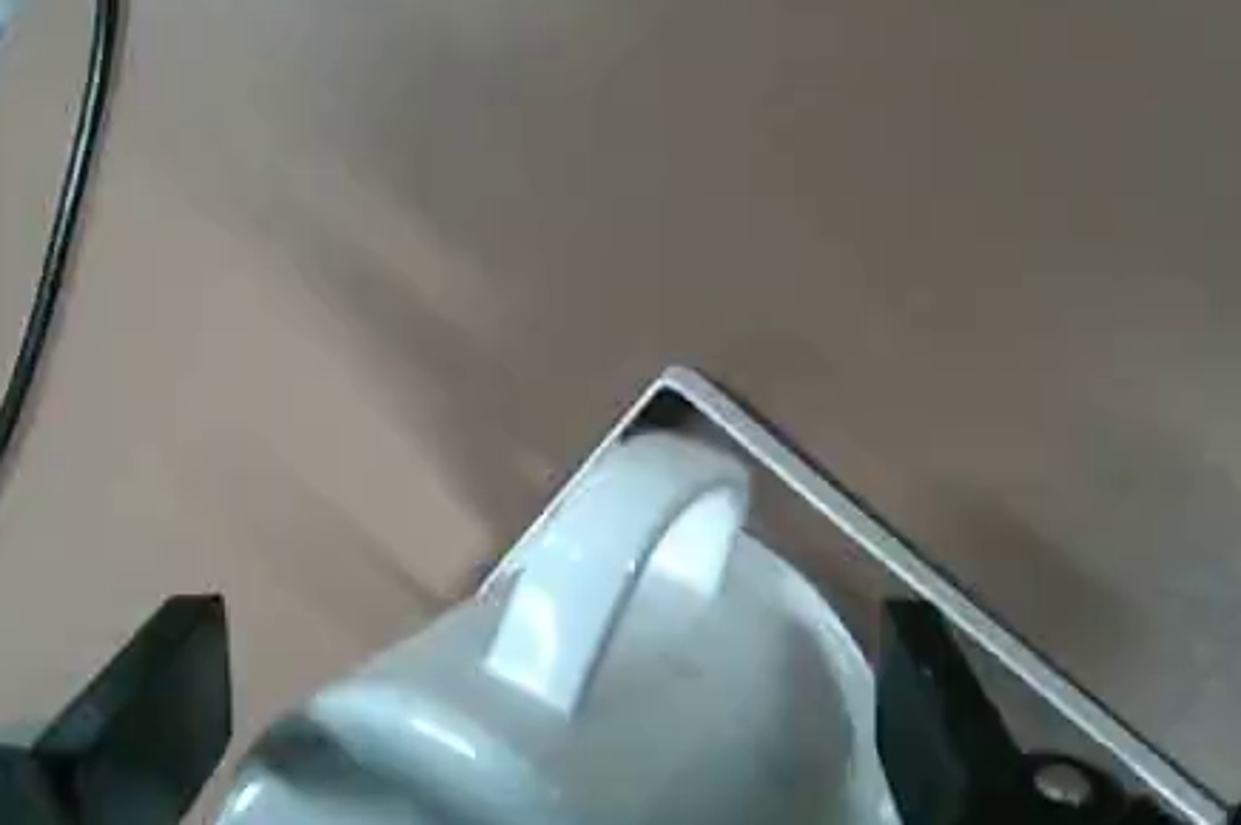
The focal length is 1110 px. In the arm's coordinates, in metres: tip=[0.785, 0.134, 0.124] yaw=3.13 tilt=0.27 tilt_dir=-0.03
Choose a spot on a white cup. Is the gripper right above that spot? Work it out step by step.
White cup: pixel (610, 797)
Going straight down, the gripper lands at: (558, 615)
Offset right in the image ≈ 0.012 m
Offset up in the image ≈ -0.016 m
Image right, in the arm's axes = (cos(yaw), sin(yaw)) = (cos(3.13), sin(3.13)) = (-1.000, 0.012)
Image up, in the arm's axes = (-sin(yaw), cos(yaw)) = (-0.012, -1.000)
Move = offset right * image right + offset up * image up = 0.012 * (-1.000, 0.012) + (-0.016) * (-0.012, -1.000) = (-0.012, 0.016) m
Goal = tip + move = (0.785, 0.134) + (-0.012, 0.016) = (0.773, 0.150) m
Distance to move = sqrt((-0.012)^2 + 0.016^2) = 0.02000 m
Lined up (within 0.02 m)? 0.02000 >= 0.02, so no
